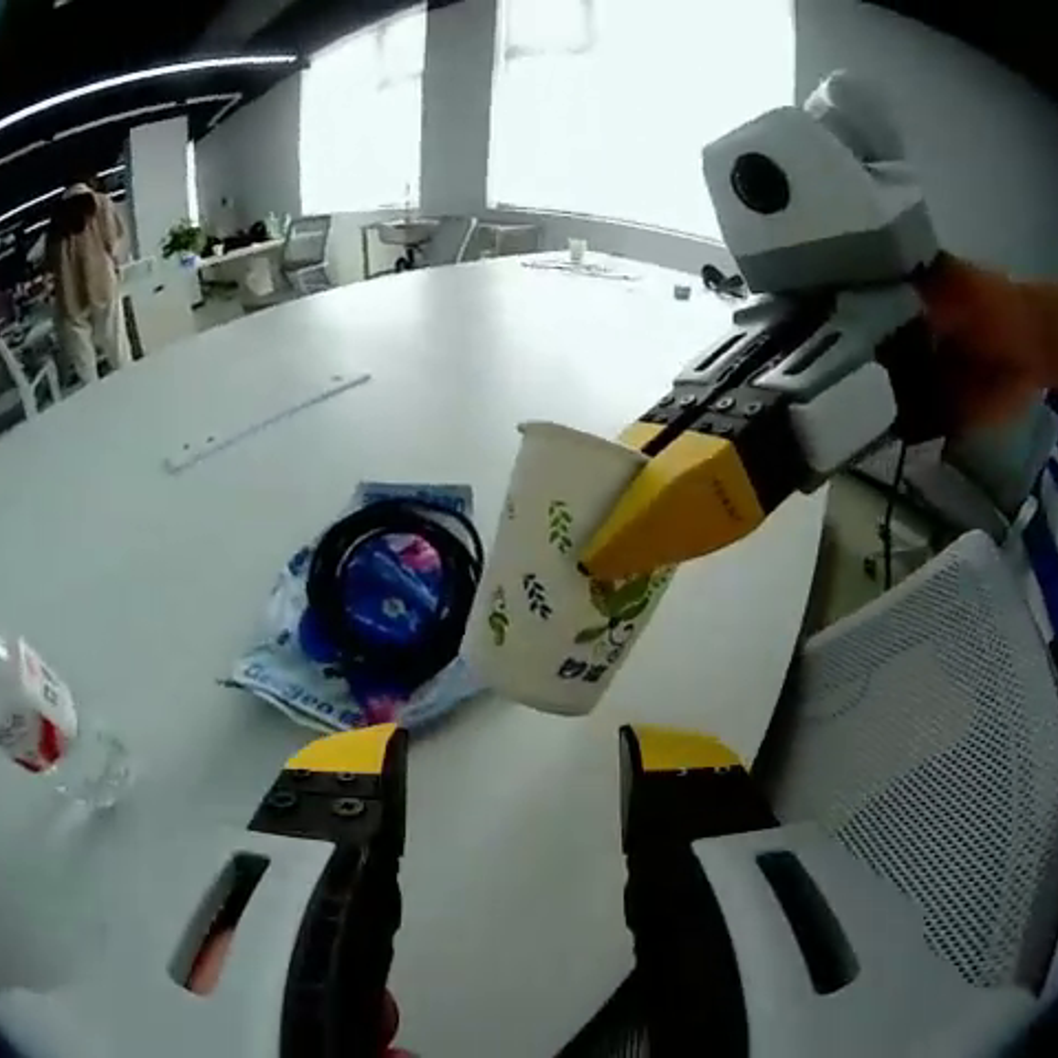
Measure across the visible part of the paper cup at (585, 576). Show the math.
True size: about 5.2 cm
Endpoints: (490, 551), (660, 597)
Size in pixels = sqrt((660 - 490)^2 + (597 - 551)^2) = 176 px
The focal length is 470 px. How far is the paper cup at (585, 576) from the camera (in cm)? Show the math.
Depth = focal length * true size / size in pixels = 470 * 5.2 / 176 = 13.9 cm
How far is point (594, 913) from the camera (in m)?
0.158
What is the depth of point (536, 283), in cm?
111.7
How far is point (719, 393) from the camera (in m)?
0.126
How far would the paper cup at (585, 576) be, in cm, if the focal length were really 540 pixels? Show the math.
Depth = focal length * true size / size in pixels = 540 * 5.2 / 176 = 16.0 cm
